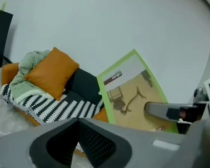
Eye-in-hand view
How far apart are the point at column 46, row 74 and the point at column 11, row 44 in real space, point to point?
144.6 cm
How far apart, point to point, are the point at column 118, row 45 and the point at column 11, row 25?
202.8 cm
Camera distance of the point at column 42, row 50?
93.0 cm
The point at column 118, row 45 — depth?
95.4 cm
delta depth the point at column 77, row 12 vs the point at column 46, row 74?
21.2 cm
